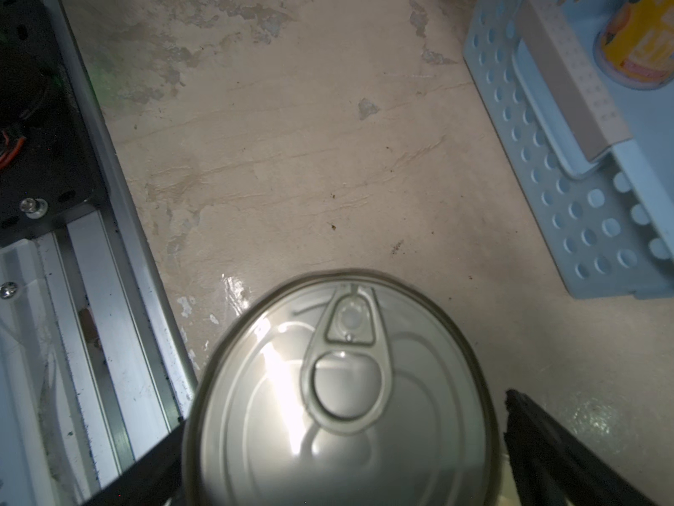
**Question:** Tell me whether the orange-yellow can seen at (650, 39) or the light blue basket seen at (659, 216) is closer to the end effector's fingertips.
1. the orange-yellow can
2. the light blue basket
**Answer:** 2

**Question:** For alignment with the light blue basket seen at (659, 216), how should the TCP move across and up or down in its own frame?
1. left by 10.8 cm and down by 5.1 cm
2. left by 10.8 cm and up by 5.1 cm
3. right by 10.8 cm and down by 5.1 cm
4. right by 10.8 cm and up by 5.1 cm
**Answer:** 4

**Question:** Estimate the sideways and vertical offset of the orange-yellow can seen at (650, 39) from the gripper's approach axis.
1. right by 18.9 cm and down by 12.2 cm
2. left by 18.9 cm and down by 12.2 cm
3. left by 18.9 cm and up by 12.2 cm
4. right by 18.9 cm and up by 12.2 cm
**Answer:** 4

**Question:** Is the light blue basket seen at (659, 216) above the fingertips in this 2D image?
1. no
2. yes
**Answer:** 2

